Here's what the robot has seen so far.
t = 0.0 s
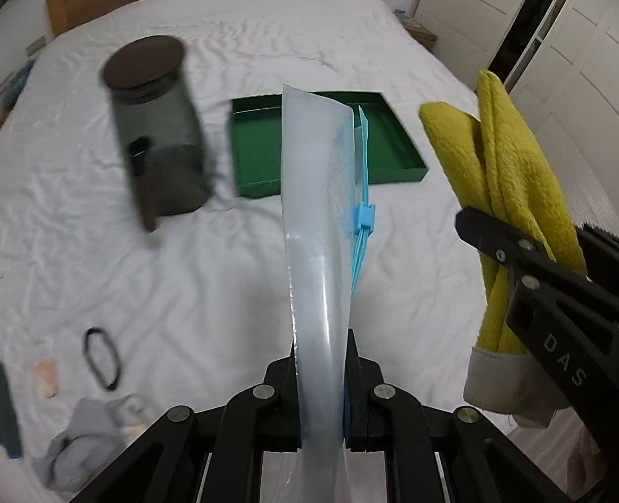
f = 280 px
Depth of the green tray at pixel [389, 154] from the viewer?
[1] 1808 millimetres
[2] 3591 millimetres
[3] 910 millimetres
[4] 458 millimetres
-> [4]
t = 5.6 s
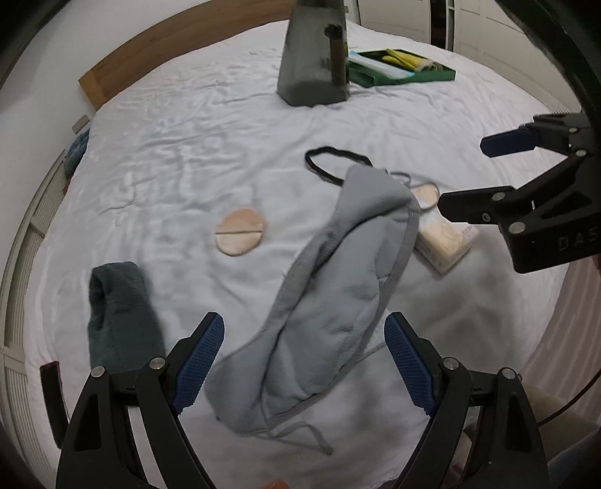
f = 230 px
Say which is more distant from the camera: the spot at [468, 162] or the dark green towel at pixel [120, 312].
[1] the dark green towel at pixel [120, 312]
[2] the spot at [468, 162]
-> [2]
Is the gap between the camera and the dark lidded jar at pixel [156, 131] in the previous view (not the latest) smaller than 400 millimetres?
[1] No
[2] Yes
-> [2]
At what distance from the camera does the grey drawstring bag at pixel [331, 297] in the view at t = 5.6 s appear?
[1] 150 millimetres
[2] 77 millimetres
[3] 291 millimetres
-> [1]
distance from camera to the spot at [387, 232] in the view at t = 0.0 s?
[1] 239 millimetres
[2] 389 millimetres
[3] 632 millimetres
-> [2]
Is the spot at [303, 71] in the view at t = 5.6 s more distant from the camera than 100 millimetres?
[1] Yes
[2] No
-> [1]
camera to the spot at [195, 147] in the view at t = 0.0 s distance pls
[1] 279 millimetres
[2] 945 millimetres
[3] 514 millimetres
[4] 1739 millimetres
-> [1]
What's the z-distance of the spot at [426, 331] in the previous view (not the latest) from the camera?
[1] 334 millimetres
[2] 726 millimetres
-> [1]
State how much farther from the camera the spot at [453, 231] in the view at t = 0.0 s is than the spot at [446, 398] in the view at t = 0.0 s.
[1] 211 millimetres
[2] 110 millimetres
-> [2]
